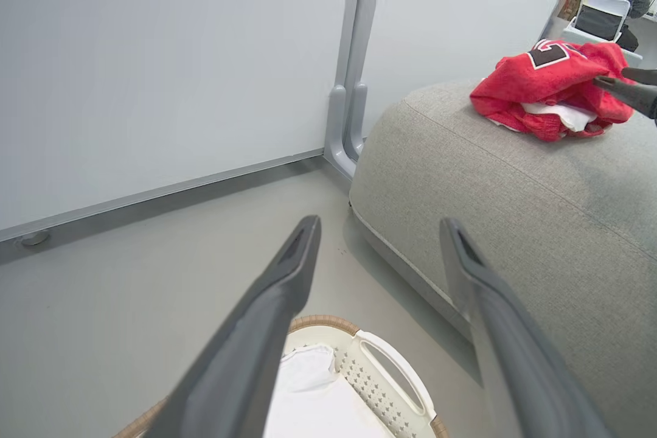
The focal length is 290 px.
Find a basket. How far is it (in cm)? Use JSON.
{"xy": [410, 418], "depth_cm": 32.7}
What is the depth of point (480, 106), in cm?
38.8
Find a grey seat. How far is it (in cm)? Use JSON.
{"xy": [610, 221], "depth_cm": 30.5}
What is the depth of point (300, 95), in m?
0.613
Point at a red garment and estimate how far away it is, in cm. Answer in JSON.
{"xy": [548, 75], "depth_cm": 32.4}
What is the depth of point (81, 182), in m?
0.443
